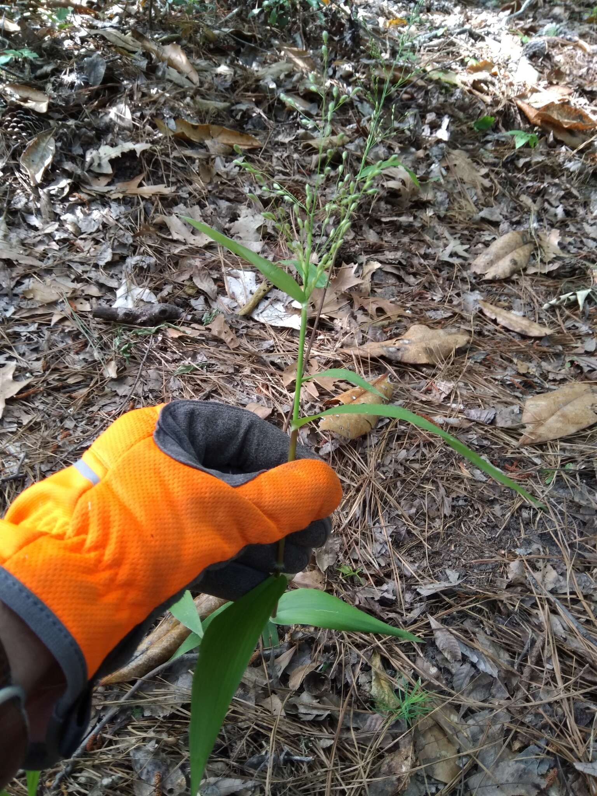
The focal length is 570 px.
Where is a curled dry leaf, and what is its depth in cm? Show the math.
Location: (416, 345)
Opposite edges: (345, 352), (470, 341)
Apparent size = √((470 − 345)² + (352 − 341)²) = 125 px
Real size ≈ 13.4 cm
Depth = focal length × real size ÷ apparent size = 570 × 13.4 ÷ 125 = 61.1 cm
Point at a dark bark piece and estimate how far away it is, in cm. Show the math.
Location: (138, 314)
Opposite edges: (92, 314), (181, 313)
Apparent size = √((181 − 92)² + (314 − 313)²) = 89 px
Real size ≈ 9.5 cm
Depth = focal length × real size ÷ apparent size = 570 × 9.5 ÷ 89 = 60.8 cm
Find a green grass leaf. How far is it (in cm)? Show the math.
Location: (426, 427)
Opposite edges: (300, 418), (543, 506)
Apparent size = √((543 − 300)² + (506 − 418)²) = 258 px
Real size ≈ 13.2 cm
Depth = focal length × real size ÷ apparent size = 570 × 13.2 ÷ 258 = 29.2 cm
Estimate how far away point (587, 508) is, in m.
0.507
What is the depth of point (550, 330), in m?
0.651
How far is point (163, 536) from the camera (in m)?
0.295
